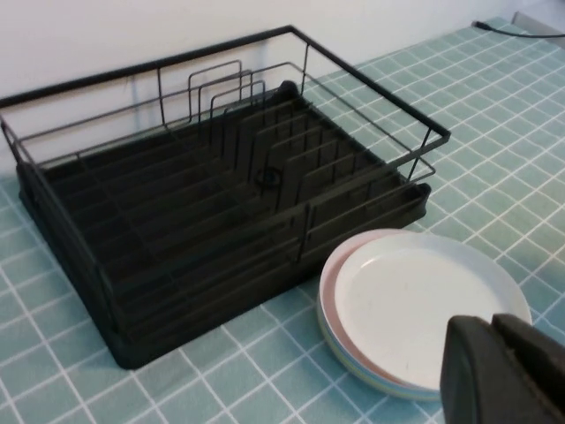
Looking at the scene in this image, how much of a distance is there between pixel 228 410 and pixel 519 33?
3.294ft

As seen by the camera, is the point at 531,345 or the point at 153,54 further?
the point at 153,54

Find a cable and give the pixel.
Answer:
(483, 26)

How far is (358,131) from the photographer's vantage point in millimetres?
808

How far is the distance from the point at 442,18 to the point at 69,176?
0.75 meters

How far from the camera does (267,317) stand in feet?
1.81

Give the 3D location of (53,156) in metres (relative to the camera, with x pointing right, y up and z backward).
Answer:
(-0.294, 0.077, -0.688)

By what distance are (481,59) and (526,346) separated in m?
1.02

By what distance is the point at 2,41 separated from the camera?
0.56m

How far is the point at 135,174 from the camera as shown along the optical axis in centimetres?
68.4

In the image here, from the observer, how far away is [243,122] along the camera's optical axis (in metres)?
0.77

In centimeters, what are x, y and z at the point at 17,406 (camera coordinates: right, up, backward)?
(-23.9, -17.0, -48.4)

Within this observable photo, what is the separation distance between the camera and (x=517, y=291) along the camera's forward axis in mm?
556

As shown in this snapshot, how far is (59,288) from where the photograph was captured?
573 millimetres

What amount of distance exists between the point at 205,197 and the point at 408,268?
10.25 inches

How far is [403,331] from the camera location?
0.53 m

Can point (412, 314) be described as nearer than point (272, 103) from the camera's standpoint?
Yes

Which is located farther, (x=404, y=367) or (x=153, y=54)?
(x=153, y=54)
